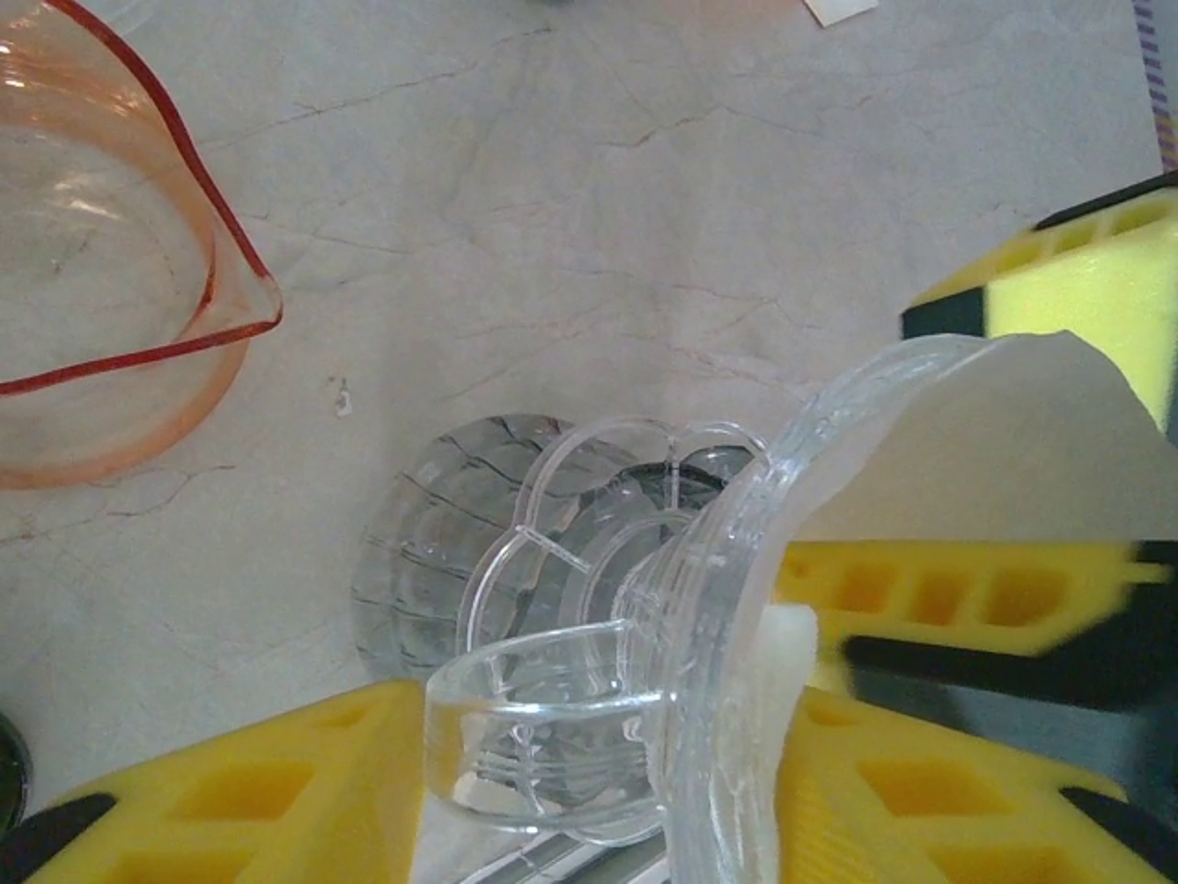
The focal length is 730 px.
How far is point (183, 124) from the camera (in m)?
0.208
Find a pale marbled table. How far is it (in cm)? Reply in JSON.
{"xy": [645, 185], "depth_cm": 28.7}
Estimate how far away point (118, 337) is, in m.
0.198
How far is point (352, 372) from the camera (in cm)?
22.9
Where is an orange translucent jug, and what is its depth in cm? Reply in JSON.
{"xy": [92, 332], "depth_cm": 19.6}
